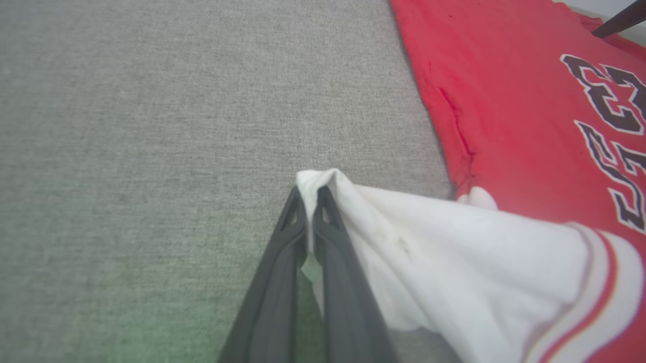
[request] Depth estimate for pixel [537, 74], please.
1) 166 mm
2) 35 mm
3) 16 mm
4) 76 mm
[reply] 1
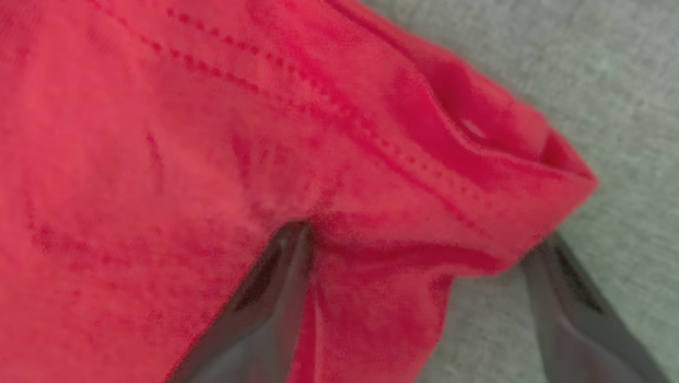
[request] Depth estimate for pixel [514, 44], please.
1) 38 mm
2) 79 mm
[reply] 2
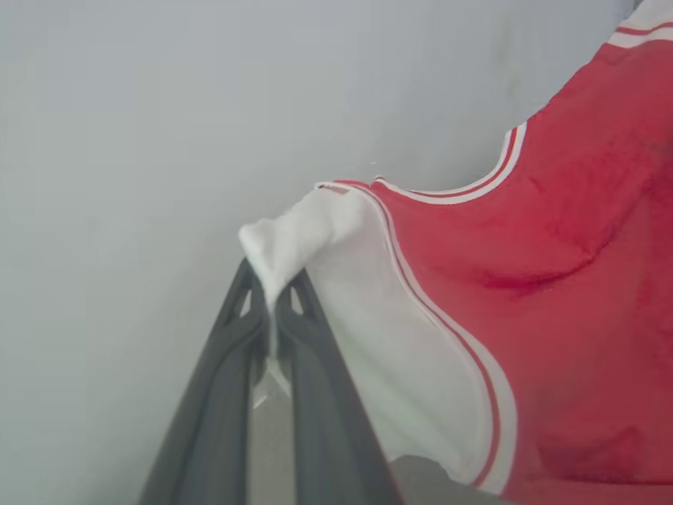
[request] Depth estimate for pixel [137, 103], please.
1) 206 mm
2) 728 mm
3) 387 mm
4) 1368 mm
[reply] 3
